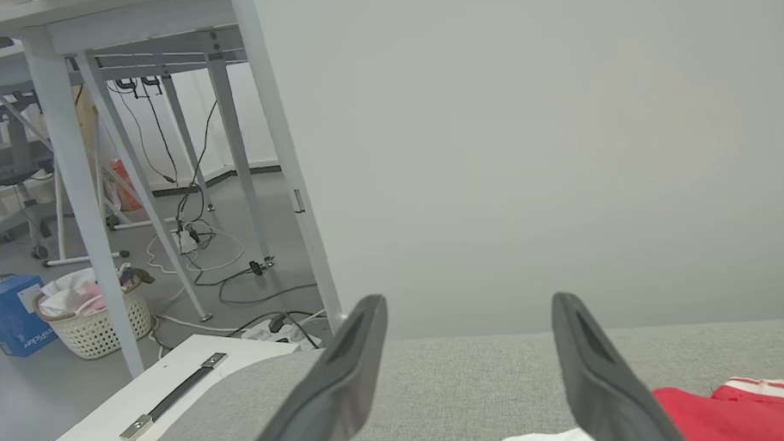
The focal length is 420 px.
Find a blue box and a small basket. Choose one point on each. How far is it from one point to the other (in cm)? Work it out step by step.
Blue box: at (22, 333), depth ~ 115.8 cm
Small basket: at (87, 333), depth ~ 106.7 cm
Offset across the image ~ 28.6 cm
Depth offset = 115.8 - 106.7 = 9.1 cm
Total distance = sqrt(offset across the image**2 + depth offset**2) = sqrt(28.6**2 + 9.1**2) = 30.0 cm
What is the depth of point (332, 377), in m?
0.077
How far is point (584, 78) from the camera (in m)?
0.468
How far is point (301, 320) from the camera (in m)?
1.122
